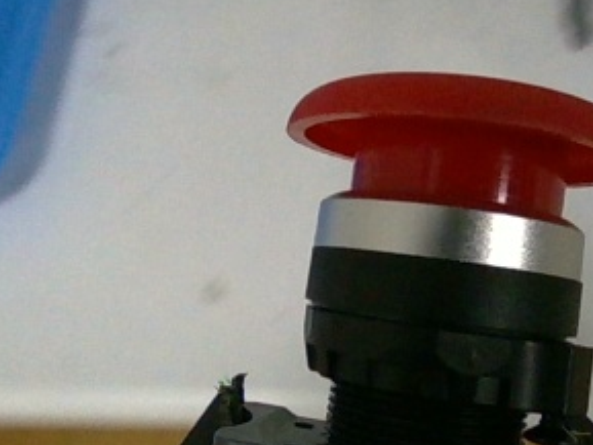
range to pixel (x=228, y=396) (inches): 4
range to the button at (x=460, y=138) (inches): 3
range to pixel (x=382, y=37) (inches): 17
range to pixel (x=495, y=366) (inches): 3
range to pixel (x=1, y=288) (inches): 15
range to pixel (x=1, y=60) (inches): 17
